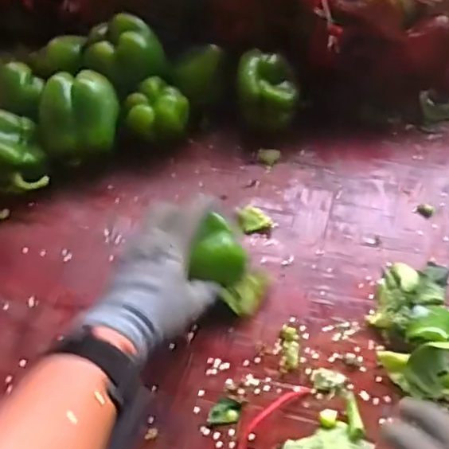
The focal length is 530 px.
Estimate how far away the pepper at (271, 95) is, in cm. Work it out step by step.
Endpoints: (267, 52), (267, 131)
Actual size ~ 9.8 cm
Size in the image = 131 - 52 = 79 px
Distance from the camera = focal length * actual size / size in the image = 530 * 9.8 / 79 = 65.7 cm
